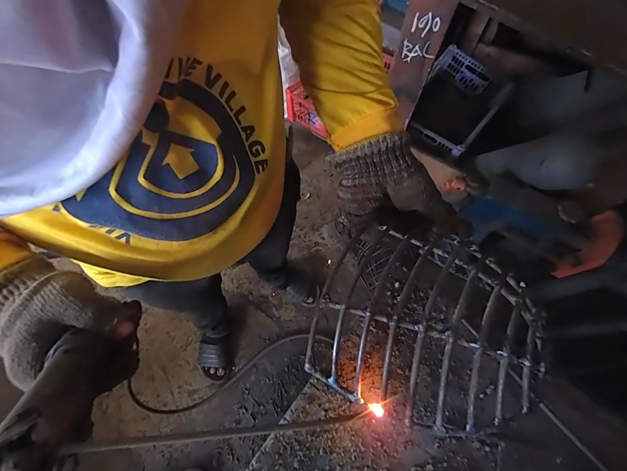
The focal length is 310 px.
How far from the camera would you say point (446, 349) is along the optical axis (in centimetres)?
23.4

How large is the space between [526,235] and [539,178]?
175 mm

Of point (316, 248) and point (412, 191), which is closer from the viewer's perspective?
point (412, 191)

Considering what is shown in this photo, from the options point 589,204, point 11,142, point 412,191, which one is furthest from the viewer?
point 589,204

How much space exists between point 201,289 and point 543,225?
37.36 inches

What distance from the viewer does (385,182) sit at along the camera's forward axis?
1.000 feet

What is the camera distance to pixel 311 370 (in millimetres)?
274

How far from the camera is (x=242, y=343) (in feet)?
3.642

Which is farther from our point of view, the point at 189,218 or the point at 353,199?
the point at 353,199

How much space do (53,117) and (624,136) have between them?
132.4 centimetres

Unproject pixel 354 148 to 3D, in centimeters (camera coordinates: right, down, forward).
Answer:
(3.9, -8.2, 29.6)

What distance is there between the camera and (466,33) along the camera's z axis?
1.435 metres

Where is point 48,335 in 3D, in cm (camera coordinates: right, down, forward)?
(-20.2, 7.6, 23.7)

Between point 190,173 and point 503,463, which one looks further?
point 503,463

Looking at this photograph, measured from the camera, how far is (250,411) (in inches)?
40.67

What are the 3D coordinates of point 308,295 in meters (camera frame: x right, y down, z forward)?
(-0.018, 0.225, 1.167)

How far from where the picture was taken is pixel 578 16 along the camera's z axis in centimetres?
76.9

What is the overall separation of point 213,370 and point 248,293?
0.284 metres

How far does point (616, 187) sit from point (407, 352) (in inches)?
45.14

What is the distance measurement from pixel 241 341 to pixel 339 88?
1007 mm

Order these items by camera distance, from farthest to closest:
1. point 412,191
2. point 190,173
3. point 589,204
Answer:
point 589,204 → point 412,191 → point 190,173

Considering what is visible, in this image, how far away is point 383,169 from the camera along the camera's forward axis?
300 mm

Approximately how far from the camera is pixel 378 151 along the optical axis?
29.4cm
